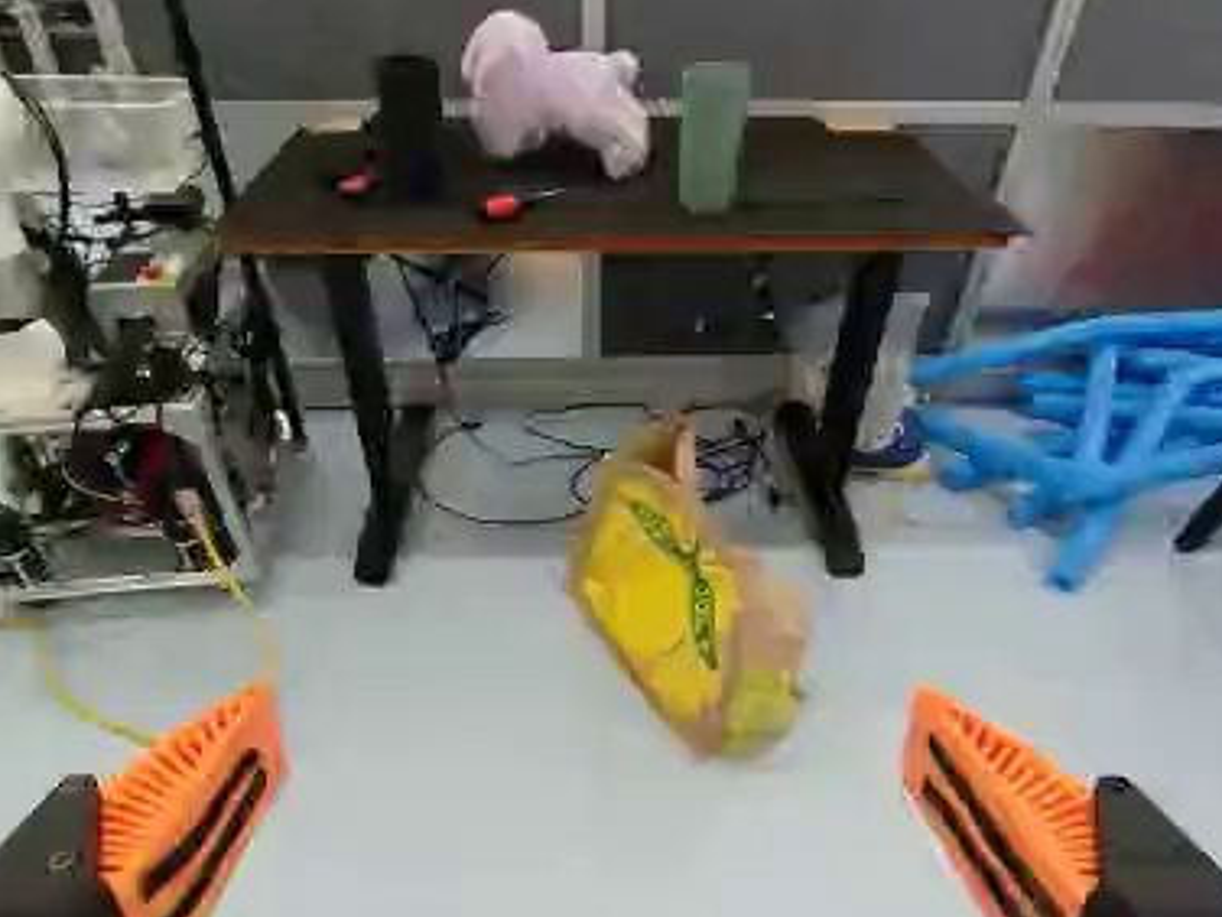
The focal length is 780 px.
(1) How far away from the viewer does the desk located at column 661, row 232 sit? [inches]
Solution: 40.0 inches.
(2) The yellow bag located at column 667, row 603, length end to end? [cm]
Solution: 48.9 centimeters.
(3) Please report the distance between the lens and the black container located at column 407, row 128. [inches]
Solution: 40.4 inches.
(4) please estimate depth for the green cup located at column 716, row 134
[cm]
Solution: 99.4 centimeters.
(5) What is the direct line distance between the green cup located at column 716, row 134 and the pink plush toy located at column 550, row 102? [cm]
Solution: 27.9 centimeters.
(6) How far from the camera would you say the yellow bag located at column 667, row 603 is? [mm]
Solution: 1195 millimeters.
